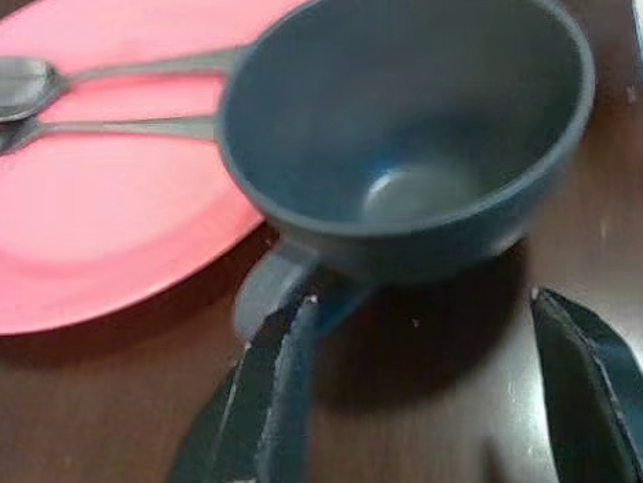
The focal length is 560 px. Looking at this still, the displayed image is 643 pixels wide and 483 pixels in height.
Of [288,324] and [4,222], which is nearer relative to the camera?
[288,324]

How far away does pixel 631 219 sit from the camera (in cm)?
18.3

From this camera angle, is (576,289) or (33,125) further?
(33,125)

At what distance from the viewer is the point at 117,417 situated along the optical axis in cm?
18.9

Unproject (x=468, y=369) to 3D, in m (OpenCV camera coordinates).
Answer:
(0.046, 0.040, 0.170)

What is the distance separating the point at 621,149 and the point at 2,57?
291mm

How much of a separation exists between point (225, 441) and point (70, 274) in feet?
0.563

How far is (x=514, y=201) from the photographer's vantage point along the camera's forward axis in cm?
12.4

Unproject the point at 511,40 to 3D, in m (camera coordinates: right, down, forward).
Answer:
(0.058, -0.062, 0.164)

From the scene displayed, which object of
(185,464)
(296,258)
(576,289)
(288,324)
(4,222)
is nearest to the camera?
(185,464)

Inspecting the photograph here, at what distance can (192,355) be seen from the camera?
195mm

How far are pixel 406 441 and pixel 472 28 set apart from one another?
130 millimetres

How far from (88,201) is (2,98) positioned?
81 millimetres

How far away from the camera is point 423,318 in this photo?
0.599 ft

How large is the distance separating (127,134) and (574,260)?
20.3cm

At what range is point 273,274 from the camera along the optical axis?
14.1cm

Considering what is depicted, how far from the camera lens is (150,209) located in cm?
23.5

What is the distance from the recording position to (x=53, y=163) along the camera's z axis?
263 mm

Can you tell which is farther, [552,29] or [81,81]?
[81,81]

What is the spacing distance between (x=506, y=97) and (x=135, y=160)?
0.164m

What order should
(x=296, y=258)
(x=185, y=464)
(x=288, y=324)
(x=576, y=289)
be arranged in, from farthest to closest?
(x=576, y=289)
(x=296, y=258)
(x=288, y=324)
(x=185, y=464)

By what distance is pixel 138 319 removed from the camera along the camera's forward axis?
208 mm

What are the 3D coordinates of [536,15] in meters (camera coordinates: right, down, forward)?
(0.061, -0.065, 0.152)
